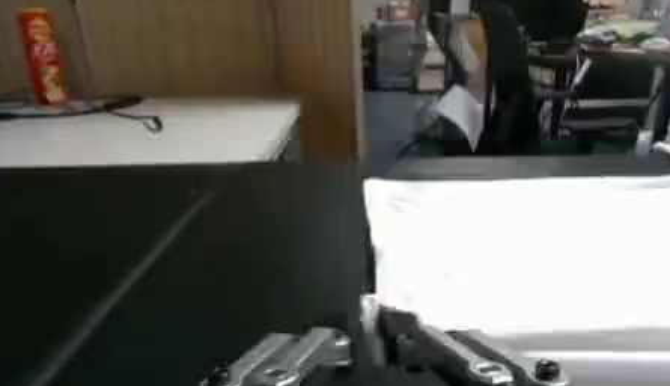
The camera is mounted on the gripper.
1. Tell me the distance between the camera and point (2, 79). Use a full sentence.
As far as I can tell, point (2, 79) is 144 cm from the camera.
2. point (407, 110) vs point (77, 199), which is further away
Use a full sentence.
Between point (407, 110) and point (77, 199), the one lying at greater depth is point (407, 110).
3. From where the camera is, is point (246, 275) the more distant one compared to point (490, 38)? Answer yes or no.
No.
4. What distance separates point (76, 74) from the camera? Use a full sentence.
Seen from the camera, point (76, 74) lies at a depth of 132 cm.
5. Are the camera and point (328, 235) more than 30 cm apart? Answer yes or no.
Yes.
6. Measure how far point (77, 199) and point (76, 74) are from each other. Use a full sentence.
The Euclidean distance from point (77, 199) to point (76, 74) measures 95 cm.
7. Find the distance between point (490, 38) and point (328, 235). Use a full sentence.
The distance separating point (490, 38) and point (328, 235) is roughly 146 cm.
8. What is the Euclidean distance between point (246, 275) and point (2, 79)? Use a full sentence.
A string stretched from point (246, 275) to point (2, 79) would measure 145 cm.
